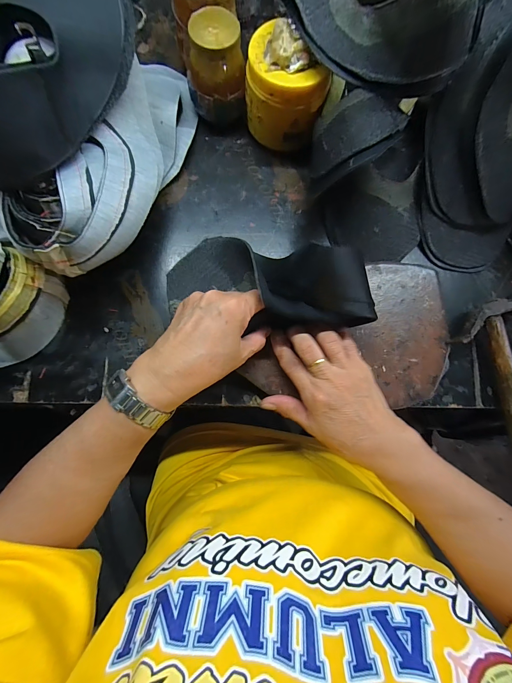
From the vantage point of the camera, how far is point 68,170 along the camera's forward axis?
0.261 meters

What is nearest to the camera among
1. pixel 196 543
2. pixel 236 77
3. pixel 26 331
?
pixel 196 543

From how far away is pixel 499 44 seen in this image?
273 mm

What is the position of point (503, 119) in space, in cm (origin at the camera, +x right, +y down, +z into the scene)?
(24.9, -22.3, 29.6)

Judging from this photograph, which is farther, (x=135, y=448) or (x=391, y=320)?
(x=391, y=320)

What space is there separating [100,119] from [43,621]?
1.335 feet

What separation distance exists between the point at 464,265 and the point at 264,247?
25.8 cm

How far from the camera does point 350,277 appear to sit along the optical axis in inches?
10.77

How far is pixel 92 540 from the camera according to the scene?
0.488 meters

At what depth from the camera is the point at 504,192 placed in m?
0.338

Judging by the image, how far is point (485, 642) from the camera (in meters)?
0.169

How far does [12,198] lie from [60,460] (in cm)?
22.4

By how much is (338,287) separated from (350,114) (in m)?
0.166

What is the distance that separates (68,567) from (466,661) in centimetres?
26.5

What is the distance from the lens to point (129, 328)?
13.67 inches

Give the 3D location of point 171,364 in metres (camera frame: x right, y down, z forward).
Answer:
(-0.069, 0.019, 0.240)

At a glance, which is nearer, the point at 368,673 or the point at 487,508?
the point at 368,673

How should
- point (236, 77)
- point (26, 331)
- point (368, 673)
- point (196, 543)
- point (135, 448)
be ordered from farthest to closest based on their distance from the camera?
1. point (236, 77)
2. point (26, 331)
3. point (135, 448)
4. point (196, 543)
5. point (368, 673)

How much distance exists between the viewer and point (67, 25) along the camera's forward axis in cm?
24.8

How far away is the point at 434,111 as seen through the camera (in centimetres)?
32.2

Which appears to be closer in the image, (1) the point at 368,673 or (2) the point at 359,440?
(1) the point at 368,673

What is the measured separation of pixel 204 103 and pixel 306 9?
0.439 ft

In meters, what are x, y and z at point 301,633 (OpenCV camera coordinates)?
(0.027, 0.171, 0.173)
